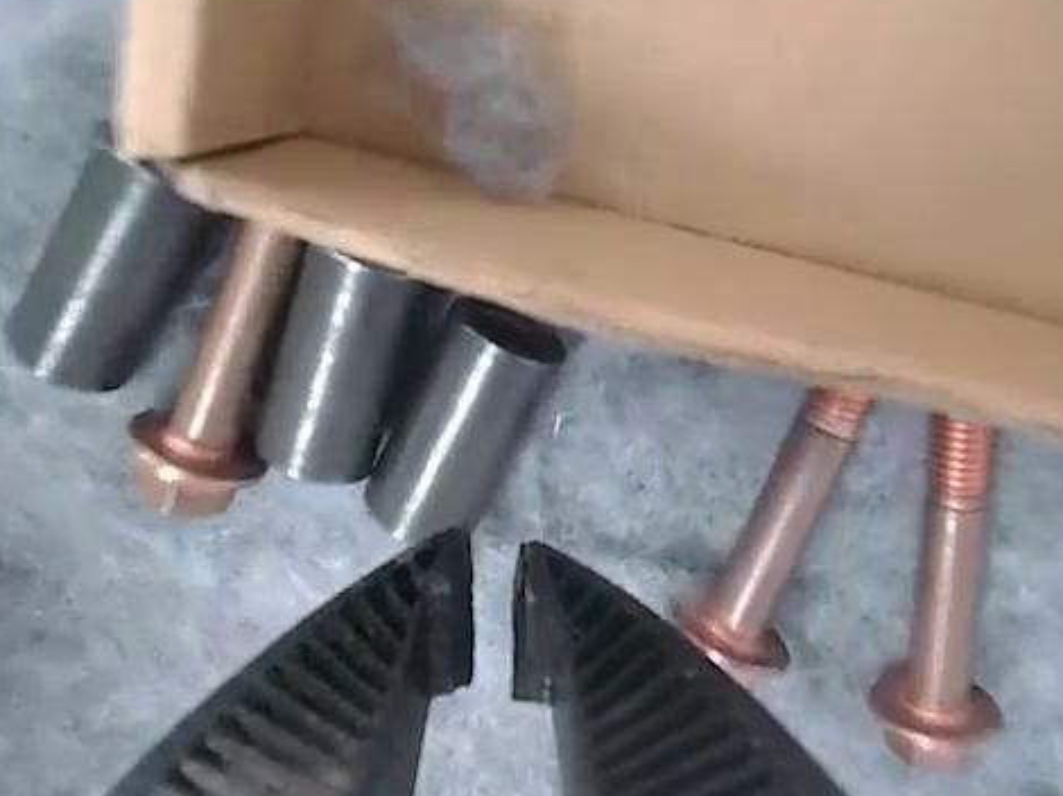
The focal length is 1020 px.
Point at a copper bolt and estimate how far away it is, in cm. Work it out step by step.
Position in the image: (215, 392)
Endpoints: (164, 506), (293, 273)
Span in pixels = √((293 - 164)² + (506 - 273)²) = 266 px
Real span ≈ 4.1 cm
Depth = focal length × real span / span in pixels = 1020 × 4.1 / 266 = 15.7 cm
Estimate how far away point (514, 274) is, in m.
0.117
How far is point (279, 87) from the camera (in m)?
0.134
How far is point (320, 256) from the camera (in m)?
0.146
